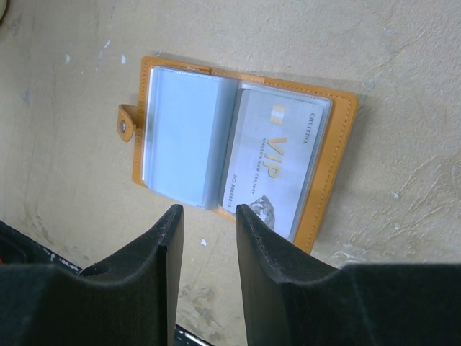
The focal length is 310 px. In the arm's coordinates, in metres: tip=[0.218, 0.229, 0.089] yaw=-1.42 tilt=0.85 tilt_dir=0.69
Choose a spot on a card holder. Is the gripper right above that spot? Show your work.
Card holder: at (241, 135)
Spot straight below the gripper: (261, 184)
Offset right in the image ≈ -0.014 m
Offset up in the image ≈ 0.032 m
Image right, in the arm's axes = (cos(yaw), sin(yaw)) = (cos(-1.42), sin(-1.42)) = (0.150, -0.989)
Image up, in the arm's axes = (-sin(yaw), cos(yaw)) = (0.989, 0.150)
Move = offset right × image right + offset up × image up = -0.014 × (0.150, -0.989) + 0.032 × (0.989, 0.150) = (0.030, 0.019) m
Target = tip + move = (0.218, 0.229) + (0.030, 0.019) = (0.248, 0.248) m
Length of the move = √(0.030² + 0.019²) = 0.036 m
Lined up (within 0.02 m)? 0.036 ≥ 0.02, so no
